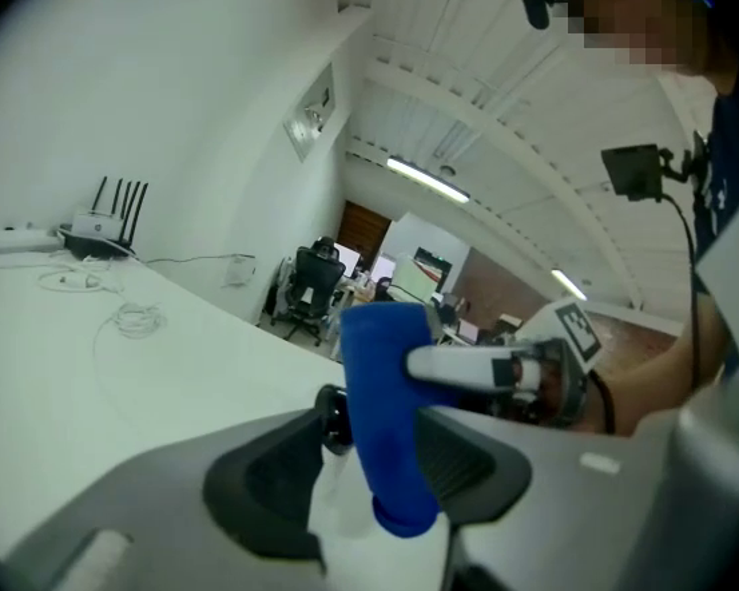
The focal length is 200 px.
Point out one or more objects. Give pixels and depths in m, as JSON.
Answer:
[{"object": "cloth", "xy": [386, 413], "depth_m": 0.118}]

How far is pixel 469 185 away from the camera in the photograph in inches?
107.69

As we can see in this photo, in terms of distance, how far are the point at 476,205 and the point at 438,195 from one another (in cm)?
67.6

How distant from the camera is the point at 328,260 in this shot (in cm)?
187.0

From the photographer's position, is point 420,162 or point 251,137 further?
point 420,162

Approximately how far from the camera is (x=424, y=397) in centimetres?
12.3

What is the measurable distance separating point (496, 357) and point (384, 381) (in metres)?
0.077

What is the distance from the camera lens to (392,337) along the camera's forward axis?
135 mm

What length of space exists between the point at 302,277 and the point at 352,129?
2.411 m

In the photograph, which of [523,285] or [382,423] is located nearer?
[382,423]

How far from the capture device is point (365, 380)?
128 millimetres

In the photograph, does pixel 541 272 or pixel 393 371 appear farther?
pixel 541 272

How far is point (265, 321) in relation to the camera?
2.114 m

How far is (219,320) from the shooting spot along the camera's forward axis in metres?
0.381

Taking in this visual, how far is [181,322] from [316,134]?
1612 millimetres

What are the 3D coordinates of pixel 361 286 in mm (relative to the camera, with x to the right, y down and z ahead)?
(-90, -101, 2307)

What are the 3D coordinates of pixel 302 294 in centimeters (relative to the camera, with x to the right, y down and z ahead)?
(-67.0, -1.2, 196.0)

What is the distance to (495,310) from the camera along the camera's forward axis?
15.997 feet
